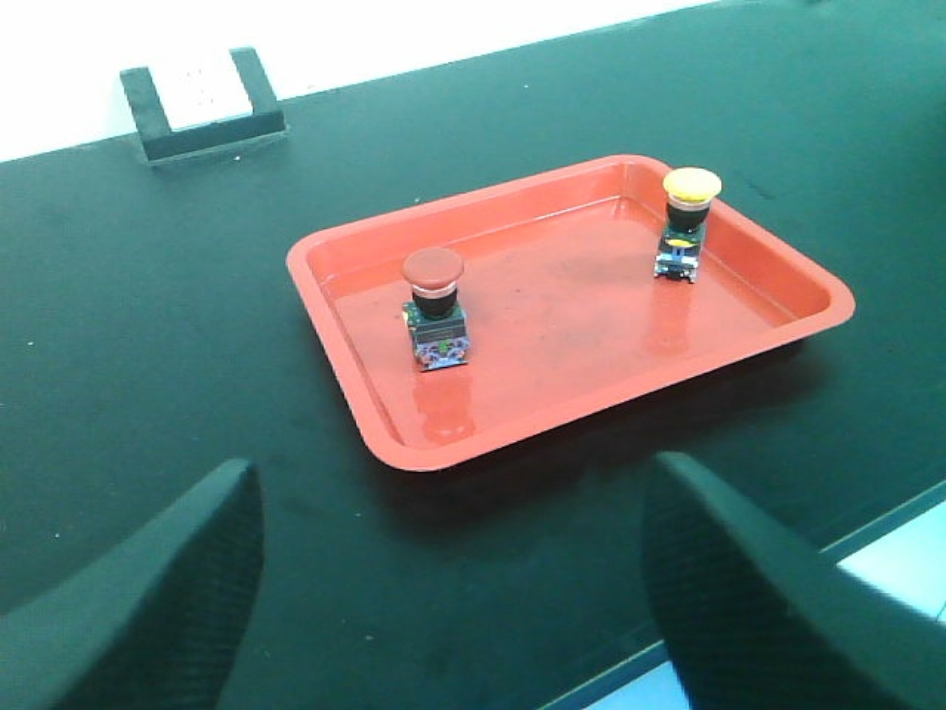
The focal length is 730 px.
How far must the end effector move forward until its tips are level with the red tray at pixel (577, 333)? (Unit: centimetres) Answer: 36.6 cm
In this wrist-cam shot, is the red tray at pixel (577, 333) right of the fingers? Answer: Yes
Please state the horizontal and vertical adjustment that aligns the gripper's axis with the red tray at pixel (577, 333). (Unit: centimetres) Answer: Right 9.0 cm, down 12.1 cm
